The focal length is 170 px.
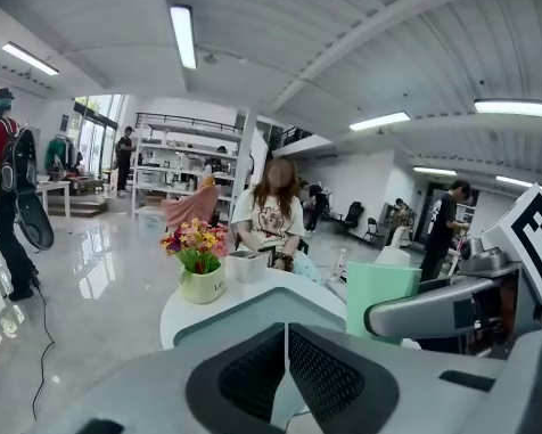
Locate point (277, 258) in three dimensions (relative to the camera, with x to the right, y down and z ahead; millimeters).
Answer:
(35, 236, 969)

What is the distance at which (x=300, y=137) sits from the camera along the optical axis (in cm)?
549.0

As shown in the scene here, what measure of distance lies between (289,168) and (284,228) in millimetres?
376

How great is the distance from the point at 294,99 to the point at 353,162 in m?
2.73

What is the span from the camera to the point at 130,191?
3511mm

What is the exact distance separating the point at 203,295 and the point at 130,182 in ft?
14.06

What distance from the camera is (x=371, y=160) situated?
14.465ft

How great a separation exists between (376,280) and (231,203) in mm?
3423

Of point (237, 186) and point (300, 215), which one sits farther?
point (237, 186)

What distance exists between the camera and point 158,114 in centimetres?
380.0

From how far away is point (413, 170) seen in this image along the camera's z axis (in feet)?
13.93

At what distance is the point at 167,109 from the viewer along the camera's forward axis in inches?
151.99

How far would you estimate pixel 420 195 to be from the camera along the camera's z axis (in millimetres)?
4664

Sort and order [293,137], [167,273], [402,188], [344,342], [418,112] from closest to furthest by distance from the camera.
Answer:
1. [344,342]
2. [167,273]
3. [418,112]
4. [402,188]
5. [293,137]

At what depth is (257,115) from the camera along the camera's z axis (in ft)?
12.33

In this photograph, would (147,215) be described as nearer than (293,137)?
Yes

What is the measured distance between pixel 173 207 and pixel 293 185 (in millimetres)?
1660

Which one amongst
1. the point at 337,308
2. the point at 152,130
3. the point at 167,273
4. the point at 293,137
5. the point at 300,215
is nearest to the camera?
the point at 337,308

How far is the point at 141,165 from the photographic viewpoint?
277.8 centimetres

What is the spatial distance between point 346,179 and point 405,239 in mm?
2491

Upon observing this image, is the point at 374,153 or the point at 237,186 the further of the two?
the point at 374,153

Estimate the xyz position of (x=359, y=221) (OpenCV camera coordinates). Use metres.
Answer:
(2.550, 0.087, 4.629)

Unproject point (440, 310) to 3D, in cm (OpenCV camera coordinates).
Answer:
(10.4, 5.4, 6.7)
